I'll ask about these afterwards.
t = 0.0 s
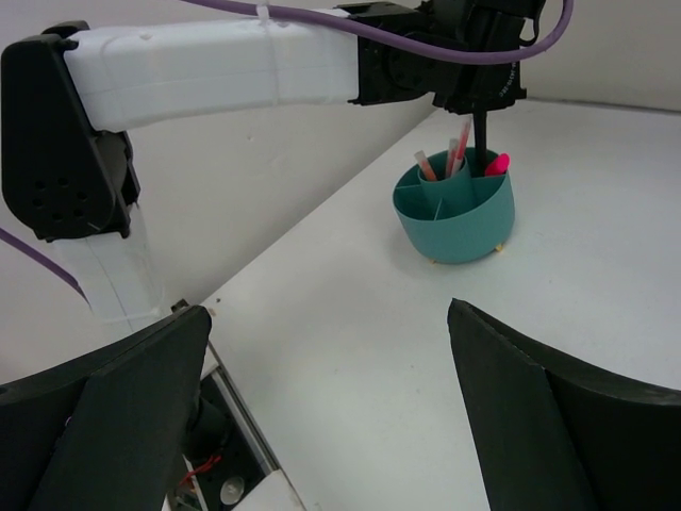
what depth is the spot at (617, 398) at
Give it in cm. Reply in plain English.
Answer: The camera is separated from the spot at (617, 398) by 6.4 cm.
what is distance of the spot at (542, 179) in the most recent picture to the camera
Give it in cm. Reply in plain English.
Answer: The distance between the lens and the spot at (542, 179) in the most recent picture is 60.6 cm.
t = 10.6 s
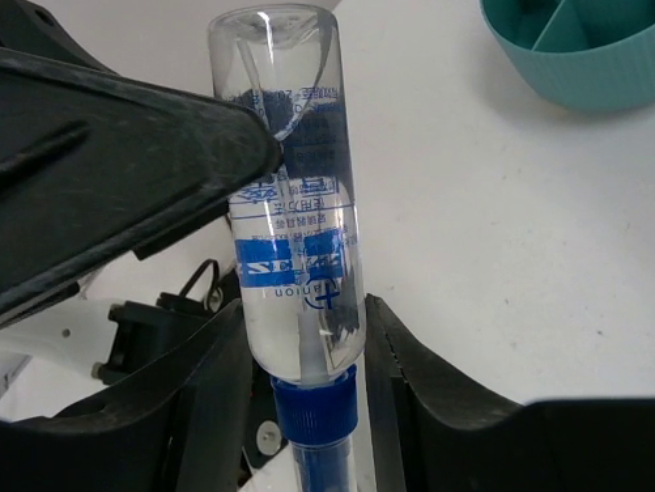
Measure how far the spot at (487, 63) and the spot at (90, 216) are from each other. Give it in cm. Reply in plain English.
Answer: The distance of the spot at (487, 63) from the spot at (90, 216) is about 41.9 cm.
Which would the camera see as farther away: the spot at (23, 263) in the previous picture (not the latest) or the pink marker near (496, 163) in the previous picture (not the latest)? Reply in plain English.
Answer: In terms of distance to the camera, between the spot at (23, 263) in the previous picture (not the latest) and the pink marker near (496, 163) in the previous picture (not the latest) the larger belongs to the spot at (23, 263) in the previous picture (not the latest).
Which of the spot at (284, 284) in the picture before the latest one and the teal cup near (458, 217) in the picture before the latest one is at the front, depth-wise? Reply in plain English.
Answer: Depth-wise, of the spot at (284, 284) in the picture before the latest one and the teal cup near (458, 217) in the picture before the latest one, the nearer is the teal cup near (458, 217) in the picture before the latest one.
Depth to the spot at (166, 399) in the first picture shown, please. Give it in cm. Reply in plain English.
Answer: The distance between the camera and the spot at (166, 399) in the first picture shown comes out to 11.3 cm.
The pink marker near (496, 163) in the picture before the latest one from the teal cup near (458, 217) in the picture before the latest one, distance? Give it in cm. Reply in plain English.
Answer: The segment joining the pink marker near (496, 163) in the picture before the latest one and the teal cup near (458, 217) in the picture before the latest one has a length of 7.7 cm.
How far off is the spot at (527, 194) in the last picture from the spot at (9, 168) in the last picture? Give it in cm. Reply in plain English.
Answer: The distance of the spot at (9, 168) in the last picture from the spot at (527, 194) in the last picture is about 36.1 cm.
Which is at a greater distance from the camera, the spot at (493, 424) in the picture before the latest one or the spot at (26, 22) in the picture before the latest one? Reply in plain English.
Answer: Between the spot at (493, 424) in the picture before the latest one and the spot at (26, 22) in the picture before the latest one, the greater distance from the camera belongs to the spot at (26, 22) in the picture before the latest one.
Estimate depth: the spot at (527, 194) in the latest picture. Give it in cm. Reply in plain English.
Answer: Seen from the camera, the spot at (527, 194) in the latest picture lies at a depth of 39.0 cm.
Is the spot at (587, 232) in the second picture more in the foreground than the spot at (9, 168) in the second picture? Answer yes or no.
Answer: no
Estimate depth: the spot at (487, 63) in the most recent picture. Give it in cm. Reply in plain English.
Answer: From the lens, the spot at (487, 63) in the most recent picture is about 44.6 cm away.
